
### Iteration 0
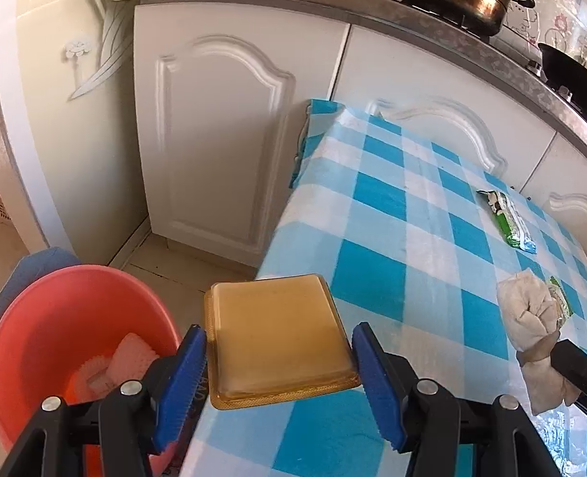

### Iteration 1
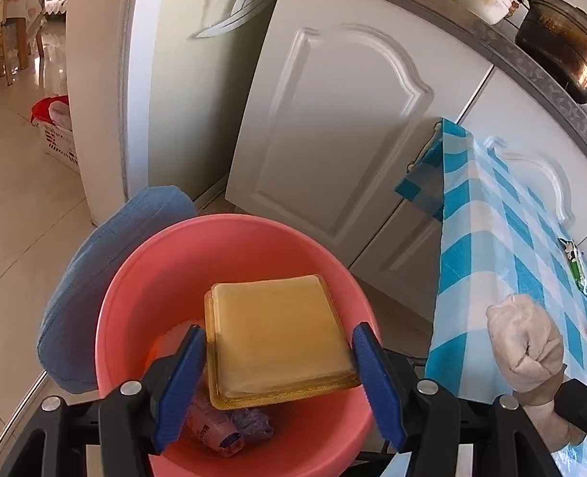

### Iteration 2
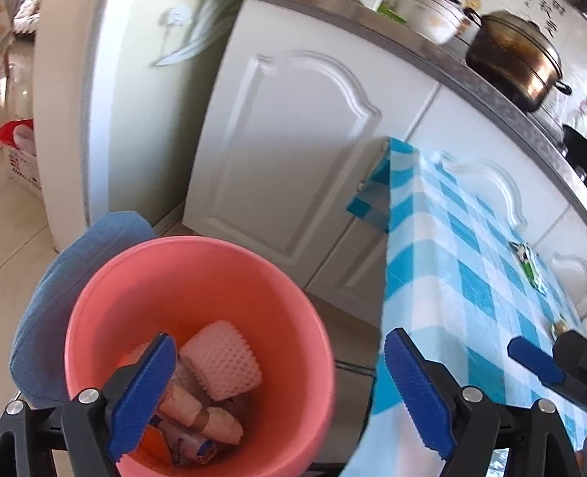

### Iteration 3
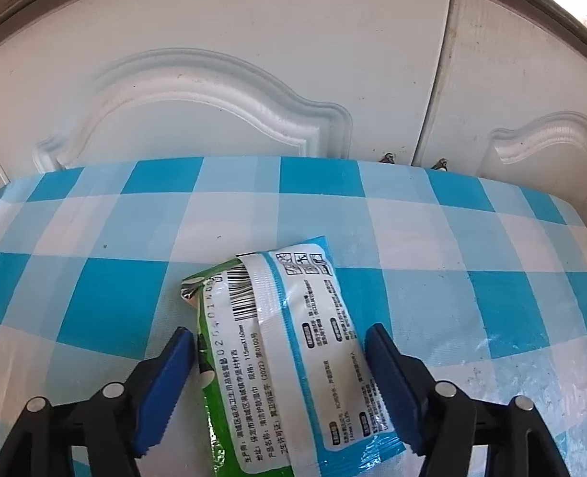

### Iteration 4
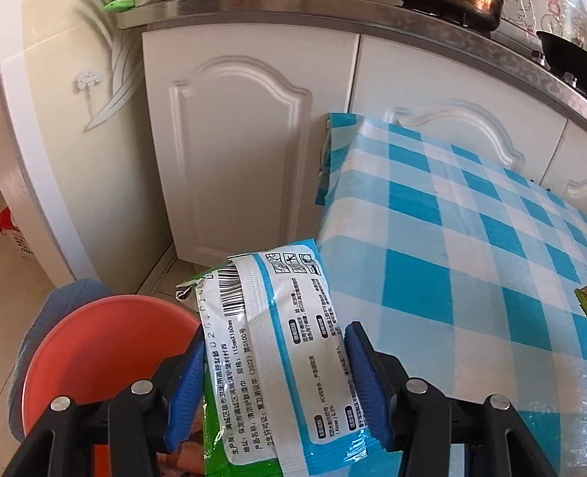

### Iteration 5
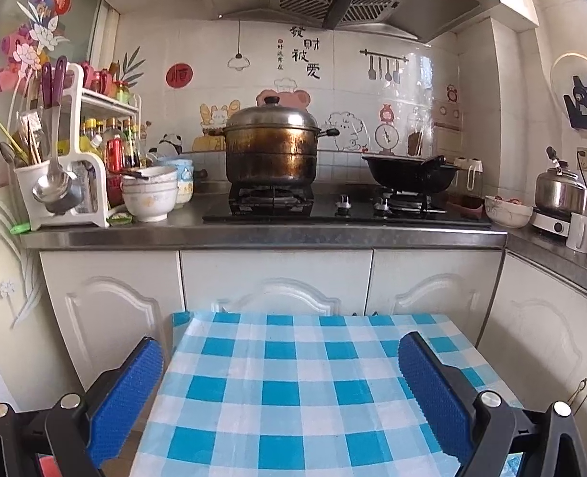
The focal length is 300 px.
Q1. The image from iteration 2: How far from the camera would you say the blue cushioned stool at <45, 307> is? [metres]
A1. 0.182 m

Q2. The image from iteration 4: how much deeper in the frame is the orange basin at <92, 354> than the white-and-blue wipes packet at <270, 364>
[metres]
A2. 0.151 m

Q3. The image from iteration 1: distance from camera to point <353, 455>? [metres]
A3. 0.154 m

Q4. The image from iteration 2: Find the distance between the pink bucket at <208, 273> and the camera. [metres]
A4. 0.282 m

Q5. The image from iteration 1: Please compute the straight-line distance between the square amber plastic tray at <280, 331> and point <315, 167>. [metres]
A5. 0.563 m

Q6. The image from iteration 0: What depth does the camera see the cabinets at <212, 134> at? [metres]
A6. 0.545 m

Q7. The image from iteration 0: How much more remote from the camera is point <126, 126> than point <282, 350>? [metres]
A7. 0.515 m

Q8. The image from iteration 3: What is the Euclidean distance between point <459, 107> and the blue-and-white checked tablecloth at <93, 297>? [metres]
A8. 0.282 m

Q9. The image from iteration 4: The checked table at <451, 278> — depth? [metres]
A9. 0.206 m

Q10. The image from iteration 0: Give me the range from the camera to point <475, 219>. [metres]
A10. 0.309 m

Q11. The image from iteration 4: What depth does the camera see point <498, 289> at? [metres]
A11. 0.203 m

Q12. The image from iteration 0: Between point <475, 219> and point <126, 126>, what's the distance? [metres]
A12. 0.767 m

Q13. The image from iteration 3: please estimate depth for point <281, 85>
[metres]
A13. 0.181 m

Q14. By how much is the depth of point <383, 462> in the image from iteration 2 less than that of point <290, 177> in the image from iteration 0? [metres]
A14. 0.449 m

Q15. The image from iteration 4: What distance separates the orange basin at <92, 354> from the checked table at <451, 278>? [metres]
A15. 0.366 m

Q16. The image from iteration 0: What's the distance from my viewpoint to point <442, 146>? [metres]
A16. 0.451 m

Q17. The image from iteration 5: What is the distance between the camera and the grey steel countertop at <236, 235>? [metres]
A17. 0.552 m

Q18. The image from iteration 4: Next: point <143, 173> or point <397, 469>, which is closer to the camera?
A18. point <397, 469>

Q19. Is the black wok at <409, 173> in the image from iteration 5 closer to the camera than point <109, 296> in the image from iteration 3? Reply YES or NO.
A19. NO

